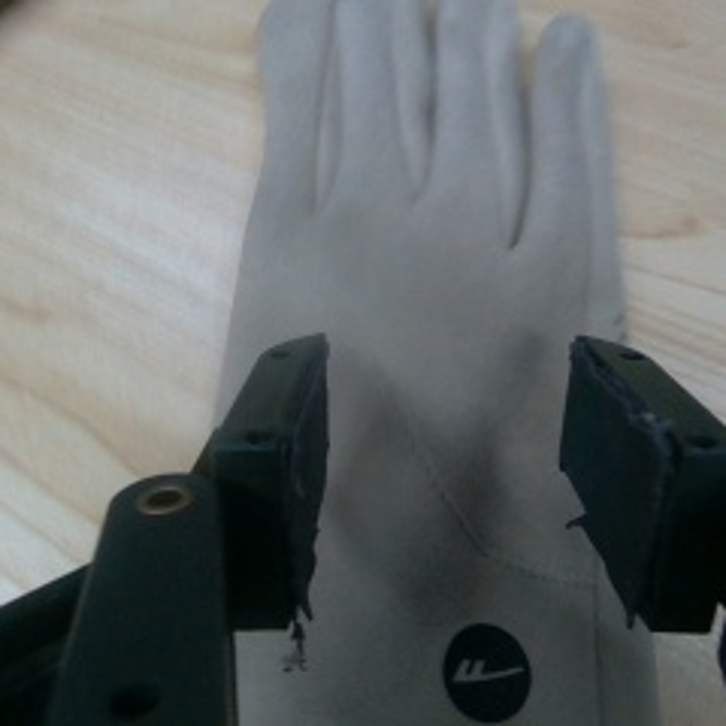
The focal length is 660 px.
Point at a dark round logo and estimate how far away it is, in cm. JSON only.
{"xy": [485, 667], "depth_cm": 9.8}
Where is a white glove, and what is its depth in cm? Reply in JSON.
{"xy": [431, 252], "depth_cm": 14.9}
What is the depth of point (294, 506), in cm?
7.6
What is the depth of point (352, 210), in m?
0.154
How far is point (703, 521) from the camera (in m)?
0.072
